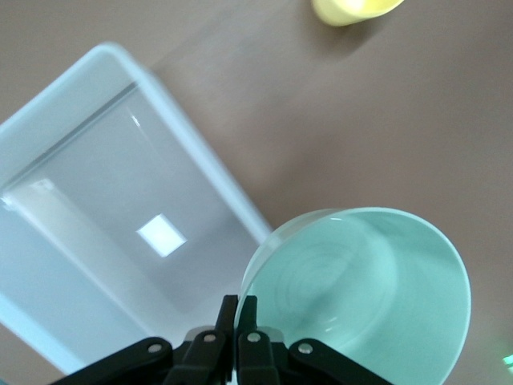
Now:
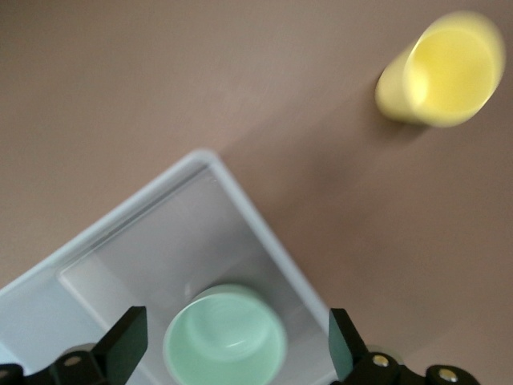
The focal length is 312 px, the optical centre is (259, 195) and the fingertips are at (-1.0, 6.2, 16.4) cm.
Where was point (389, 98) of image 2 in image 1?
[323, 6]
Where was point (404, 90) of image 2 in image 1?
out of view
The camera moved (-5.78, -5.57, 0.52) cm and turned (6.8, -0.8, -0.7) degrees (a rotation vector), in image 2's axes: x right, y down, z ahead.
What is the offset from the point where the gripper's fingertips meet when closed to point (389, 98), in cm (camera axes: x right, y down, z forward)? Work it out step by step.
In image 1: (323, 6)
Lens distortion: small
With the camera's turn undone = (323, 6) rotated by (-6.8, 0.8, 0.7) degrees = (325, 54)
Shift in x = 325 - 389 = -64 px
Pixels from centre = 325 - 259 = 66 px
Depth = (focal length · move right - pixels from centre · move ahead) / shift = (312 · (-5.78) - 66 · 0.52) / (-64) = (-1803.36 - 34.32) / (-64) = -1837.68 / (-64) = 28.7 cm
Right of the camera ≈ 12.1 cm
Down from the camera ≈ -9.0 cm
Offset = (right, down, depth) - fingertips = (12.1, -9.0, 28.7) - (-1.0, 6.2, 16.4) = (13.1, -15.2, 12.3) cm
Would closing now pinch that exact spot? no
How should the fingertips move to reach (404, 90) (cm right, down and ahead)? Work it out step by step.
In image 1: out of view, so can't triangulate
Depth ≈ 26.5 cm
Right of the camera ≈ 12.5 cm
Down from the camera ≈ -9.1 cm
Offset = (right, down, depth) - fingertips = (12.5, -9.1, 26.5) - (-1.0, 6.2, 16.4) = (13.5, -15.3, 10.1) cm
Would closing now pinch that exact spot? no
